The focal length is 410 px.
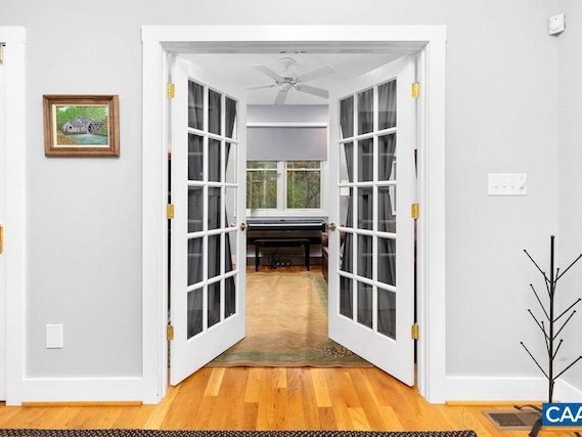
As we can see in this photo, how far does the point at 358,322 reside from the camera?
2.68 m

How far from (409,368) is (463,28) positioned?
1.85 metres

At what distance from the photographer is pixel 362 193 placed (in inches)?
107

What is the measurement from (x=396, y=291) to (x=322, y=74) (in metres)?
2.90

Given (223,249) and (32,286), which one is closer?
(32,286)

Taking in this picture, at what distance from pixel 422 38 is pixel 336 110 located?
0.92 metres

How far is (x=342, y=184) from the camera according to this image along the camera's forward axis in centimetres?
289

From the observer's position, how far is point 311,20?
83.0 inches

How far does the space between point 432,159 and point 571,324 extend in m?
1.08

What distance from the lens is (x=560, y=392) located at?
2.12 metres

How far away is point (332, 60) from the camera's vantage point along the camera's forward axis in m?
4.44

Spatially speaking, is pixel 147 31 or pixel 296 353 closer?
pixel 147 31

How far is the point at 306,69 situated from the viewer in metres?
4.73

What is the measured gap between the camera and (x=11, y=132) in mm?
2056

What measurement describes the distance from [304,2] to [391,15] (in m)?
0.46

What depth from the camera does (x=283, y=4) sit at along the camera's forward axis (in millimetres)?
2113

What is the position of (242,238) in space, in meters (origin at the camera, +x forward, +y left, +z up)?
(3.00, 0.36, -0.15)

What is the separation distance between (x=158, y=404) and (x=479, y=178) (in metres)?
2.05

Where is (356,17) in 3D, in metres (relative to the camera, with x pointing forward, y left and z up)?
(2.11, -0.34, 1.04)

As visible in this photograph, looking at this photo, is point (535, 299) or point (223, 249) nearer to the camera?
point (535, 299)

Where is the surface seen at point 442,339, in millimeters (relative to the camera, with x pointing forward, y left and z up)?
(2138, -792, -632)
